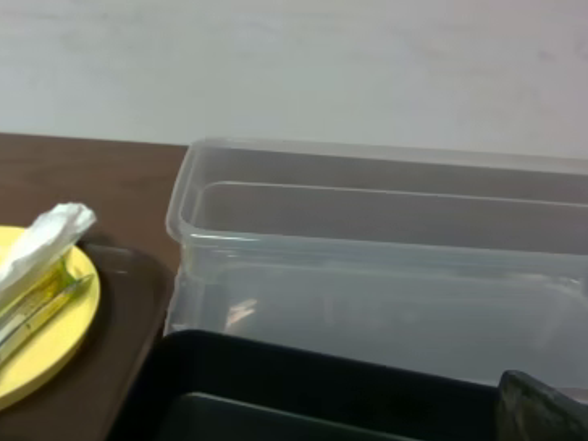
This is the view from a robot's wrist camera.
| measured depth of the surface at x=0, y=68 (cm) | 56.1 |
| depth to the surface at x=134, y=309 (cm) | 35.5 |
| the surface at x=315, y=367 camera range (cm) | 28.5 |
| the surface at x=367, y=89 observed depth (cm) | 59.0 |
